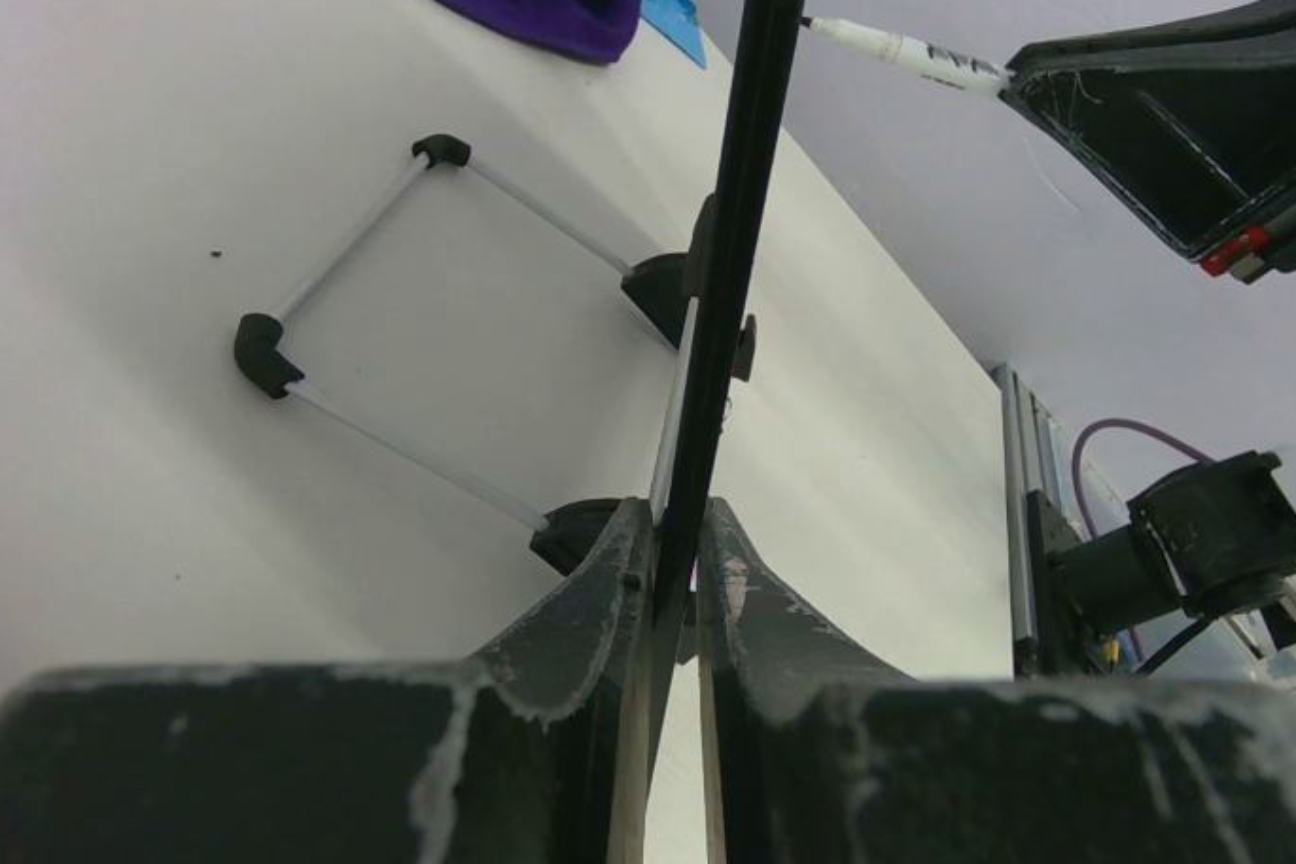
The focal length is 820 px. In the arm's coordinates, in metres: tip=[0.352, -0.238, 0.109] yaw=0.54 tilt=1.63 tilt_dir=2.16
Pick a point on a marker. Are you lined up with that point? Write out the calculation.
Marker: pixel (948, 69)
Spot straight below the gripper: (414, 702)
Offset right in the picture ≈ 0.059 m
Offset up in the picture ≈ 0.167 m
Picture right, in the arm's axes = (cos(yaw), sin(yaw)) = (cos(0.54), sin(0.54)) = (0.858, 0.514)
Picture up, in the arm's axes = (-sin(yaw), cos(yaw)) = (-0.514, 0.858)
Move = offset right × picture right + offset up × picture up = 0.059 × (0.858, 0.514) + 0.167 × (-0.514, 0.858) = (-0.035, 0.174) m
Target = tip + move = (0.352, -0.238) + (-0.035, 0.174) = (0.317, -0.064) m
Distance to move = √((-0.035)² + 0.174²) = 0.177 m
Lined up (within 0.02 m)? 0.177 ≥ 0.02, so no
